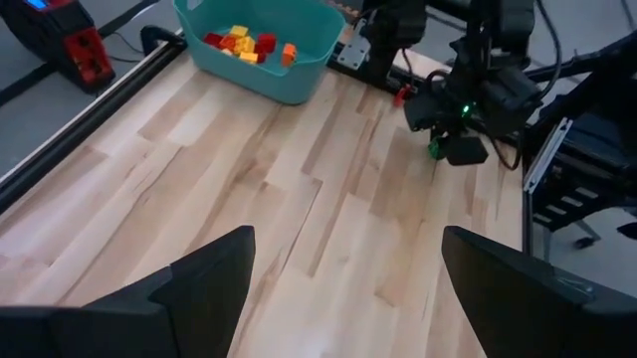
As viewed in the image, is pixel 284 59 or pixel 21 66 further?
pixel 21 66

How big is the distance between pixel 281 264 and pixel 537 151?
0.570 m

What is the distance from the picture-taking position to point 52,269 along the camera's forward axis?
39.2 cm

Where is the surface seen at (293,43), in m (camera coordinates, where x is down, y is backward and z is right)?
(-0.294, -0.681, -0.060)

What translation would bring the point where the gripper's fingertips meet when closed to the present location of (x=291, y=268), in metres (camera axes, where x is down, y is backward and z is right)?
(0.103, -0.345, -0.053)

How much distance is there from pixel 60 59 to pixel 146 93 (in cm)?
130.1

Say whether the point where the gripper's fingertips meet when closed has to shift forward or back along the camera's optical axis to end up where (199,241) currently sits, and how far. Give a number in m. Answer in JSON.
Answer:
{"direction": "forward", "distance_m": 0.339}

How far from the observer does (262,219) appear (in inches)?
19.06

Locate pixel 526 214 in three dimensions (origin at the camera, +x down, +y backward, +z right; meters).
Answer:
(0.060, -0.600, 0.384)

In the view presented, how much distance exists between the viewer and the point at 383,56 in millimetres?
649

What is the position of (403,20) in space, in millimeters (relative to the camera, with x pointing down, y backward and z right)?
(-289, -571, 147)

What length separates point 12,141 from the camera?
1339mm

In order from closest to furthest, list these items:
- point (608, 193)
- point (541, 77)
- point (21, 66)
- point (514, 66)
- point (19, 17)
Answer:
point (514, 66) < point (541, 77) < point (608, 193) < point (19, 17) < point (21, 66)

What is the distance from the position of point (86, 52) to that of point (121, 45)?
1.343 ft

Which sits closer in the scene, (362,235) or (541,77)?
(362,235)

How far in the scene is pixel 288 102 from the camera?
0.608 meters

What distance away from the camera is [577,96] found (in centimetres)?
57.0

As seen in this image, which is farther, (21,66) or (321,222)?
(21,66)

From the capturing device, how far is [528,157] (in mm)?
678

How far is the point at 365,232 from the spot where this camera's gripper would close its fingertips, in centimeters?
40.9

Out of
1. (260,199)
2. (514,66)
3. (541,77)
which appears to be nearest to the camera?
(514,66)

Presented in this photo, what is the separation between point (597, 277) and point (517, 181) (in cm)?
140.4

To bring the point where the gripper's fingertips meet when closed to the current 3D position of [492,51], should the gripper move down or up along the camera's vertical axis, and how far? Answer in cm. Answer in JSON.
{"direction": "up", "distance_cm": 18.9}

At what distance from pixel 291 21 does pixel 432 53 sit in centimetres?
201.7

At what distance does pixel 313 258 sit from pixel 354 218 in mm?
97

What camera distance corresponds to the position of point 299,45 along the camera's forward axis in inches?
26.77

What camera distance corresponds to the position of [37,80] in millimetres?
1520
